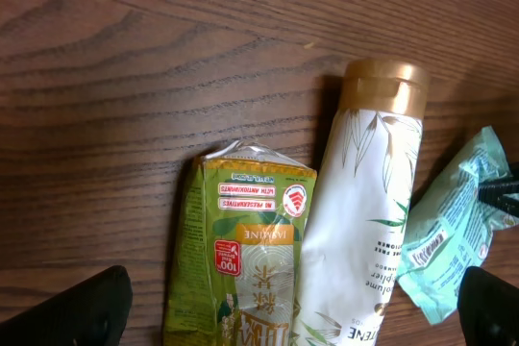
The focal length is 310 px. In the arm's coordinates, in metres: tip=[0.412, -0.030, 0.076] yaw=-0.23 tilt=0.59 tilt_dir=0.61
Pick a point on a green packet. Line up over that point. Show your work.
Green packet: pixel (251, 185)
Where the gripper would land: (249, 252)
Error right in the picture ~ 0.001 m
Error up in the picture ~ 0.028 m
Picture right, in the arm's axes = (cos(yaw), sin(yaw)) = (cos(-0.23), sin(-0.23)) = (0.974, -0.228)
Picture up, in the arm's axes = (-sin(yaw), cos(yaw)) = (0.228, 0.974)
Move = error right * picture right + error up * picture up = 0.001 * (0.974, -0.228) + 0.028 * (0.228, 0.974) = (0.007, 0.027) m
Goal = tip + move = (0.412, -0.030) + (0.007, 0.027) = (0.419, -0.003) m
Length of the move = sqrt(0.007**2 + 0.027**2) = 0.028 m
Lined up already (within 0.02 m)? 0.028 >= 0.02, so no
